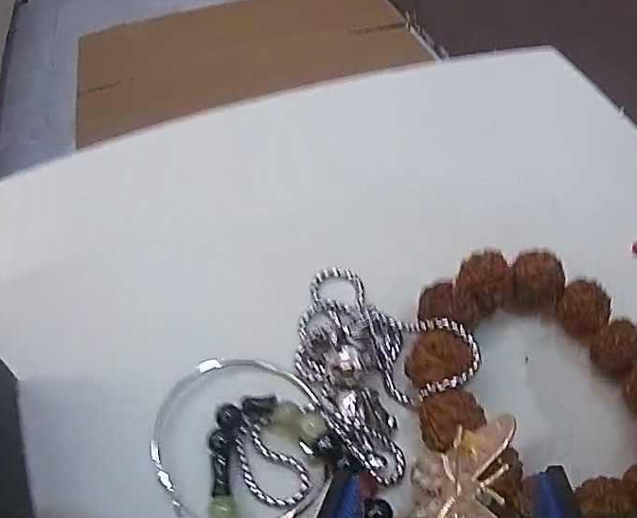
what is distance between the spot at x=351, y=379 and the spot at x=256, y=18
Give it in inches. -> 46.5 in.
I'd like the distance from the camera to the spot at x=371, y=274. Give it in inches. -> 7.7 in.
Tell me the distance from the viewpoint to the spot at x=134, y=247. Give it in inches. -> 8.0 in.
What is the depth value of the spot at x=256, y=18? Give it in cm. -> 119.4 cm.
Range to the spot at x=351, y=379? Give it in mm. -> 167 mm.
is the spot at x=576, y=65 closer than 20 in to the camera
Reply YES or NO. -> NO.
